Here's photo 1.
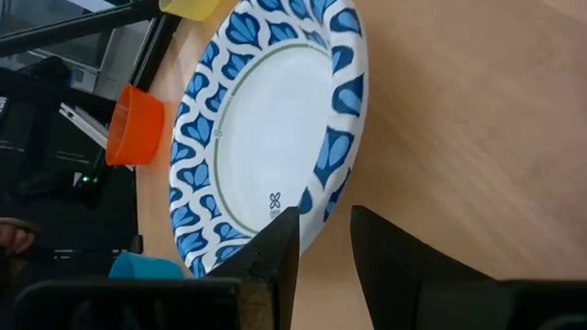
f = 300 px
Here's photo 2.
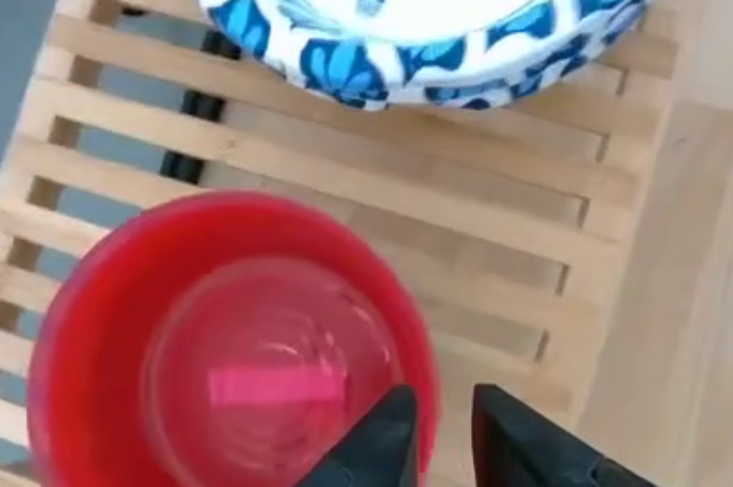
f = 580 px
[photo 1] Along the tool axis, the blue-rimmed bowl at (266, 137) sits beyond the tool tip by 4 inches.
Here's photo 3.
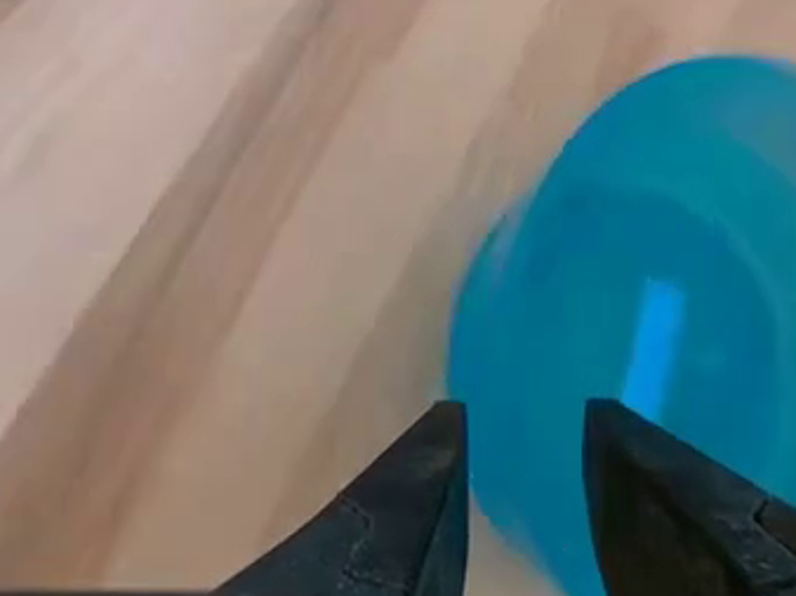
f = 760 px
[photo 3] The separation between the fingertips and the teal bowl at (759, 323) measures 4 inches.
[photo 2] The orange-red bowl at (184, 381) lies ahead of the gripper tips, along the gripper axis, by 3 inches.
